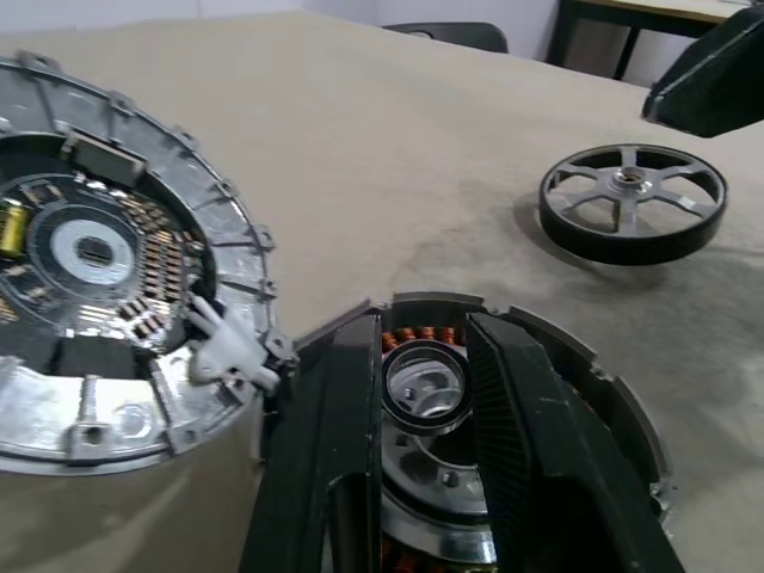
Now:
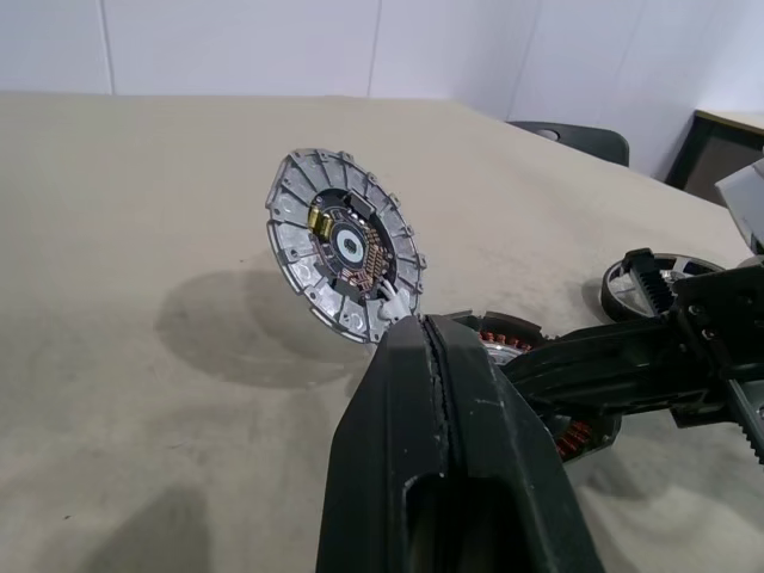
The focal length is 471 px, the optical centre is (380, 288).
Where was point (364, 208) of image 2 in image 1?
[118, 165]
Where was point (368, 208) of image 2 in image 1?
[127, 163]
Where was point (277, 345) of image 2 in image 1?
hidden
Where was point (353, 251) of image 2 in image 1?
[106, 261]
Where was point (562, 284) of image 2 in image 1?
[488, 213]
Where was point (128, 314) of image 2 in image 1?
out of view
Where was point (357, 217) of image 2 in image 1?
[105, 187]
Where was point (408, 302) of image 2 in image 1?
[253, 324]
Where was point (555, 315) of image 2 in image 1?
[492, 260]
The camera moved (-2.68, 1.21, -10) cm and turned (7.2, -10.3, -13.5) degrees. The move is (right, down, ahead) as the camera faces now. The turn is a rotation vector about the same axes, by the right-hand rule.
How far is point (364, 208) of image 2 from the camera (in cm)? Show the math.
Match in image 1: (118, 165)
Lens distortion: small
With the camera's turn undone = (118, 165) rotated by (-7.2, 10.3, 13.5) degrees = (250, 190)
Shift in x = 250 - 364 = -114 px
Pixels from centre = 250 - 380 = -130 px
Depth = (focal length · move right - pixels from centre · move ahead) / shift = (471 · (-2.68) - (-130) · (-10)) / (-114) = (-1262.28 - 1300) / (-114) = -2562.28 / (-114) = 22.5 cm
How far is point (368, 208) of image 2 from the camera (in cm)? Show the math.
Match in image 1: (127, 163)
Lens distortion: small
With the camera's turn undone = (127, 163) rotated by (-7.2, 10.3, 13.5) degrees = (258, 190)
Shift in x = 258 - 368 = -110 px
Pixels from centre = 258 - 380 = -122 px
Depth = (focal length · move right - pixels from centre · move ahead) / shift = (471 · (-2.68) - (-122) · (-10)) / (-110) = (-1262.28 - 1220) / (-110) = -2482.28 / (-110) = 22.6 cm
